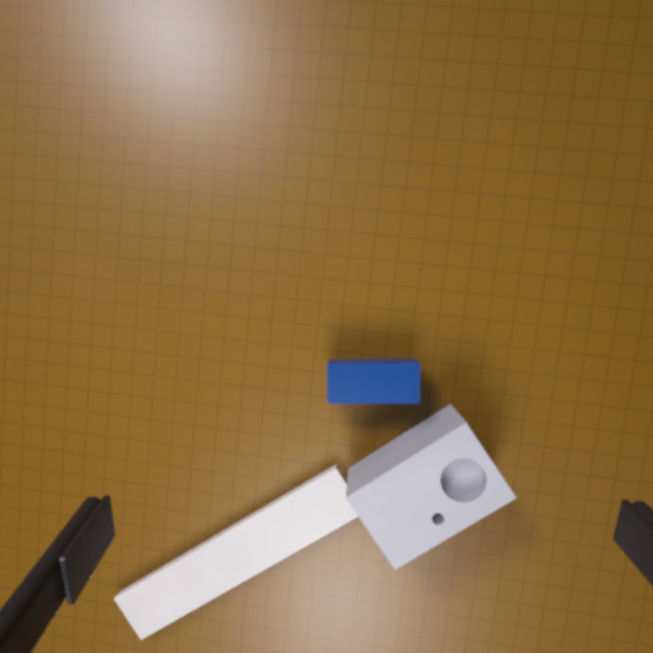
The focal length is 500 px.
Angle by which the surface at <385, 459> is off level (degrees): 90
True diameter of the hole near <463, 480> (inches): 0.9
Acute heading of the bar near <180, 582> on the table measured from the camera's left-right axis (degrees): 32
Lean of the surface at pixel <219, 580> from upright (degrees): 90
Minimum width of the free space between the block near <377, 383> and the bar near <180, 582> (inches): 1.6
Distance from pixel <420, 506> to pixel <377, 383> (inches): 2.6
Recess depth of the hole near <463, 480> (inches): 0.4
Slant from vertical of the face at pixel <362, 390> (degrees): 90
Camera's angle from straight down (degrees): 5
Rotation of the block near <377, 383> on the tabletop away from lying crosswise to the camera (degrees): 1
